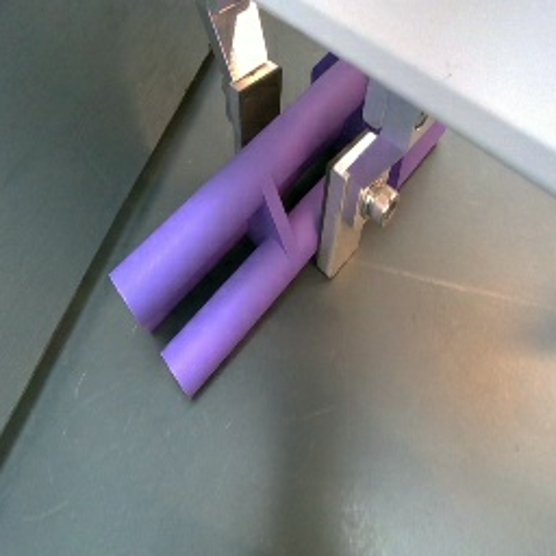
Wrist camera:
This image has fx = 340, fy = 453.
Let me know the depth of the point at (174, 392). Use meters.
The point at (174, 392) sits about 0.122m away.
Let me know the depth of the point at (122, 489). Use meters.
The point at (122, 489) sits about 0.109m away.
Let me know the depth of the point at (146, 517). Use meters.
The point at (146, 517) sits about 0.105m away.
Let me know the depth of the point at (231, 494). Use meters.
The point at (231, 494) sits about 0.107m away.
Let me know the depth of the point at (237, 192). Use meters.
The point at (237, 192) sits about 0.119m away.
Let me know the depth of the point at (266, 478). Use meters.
The point at (266, 478) sits about 0.108m away.
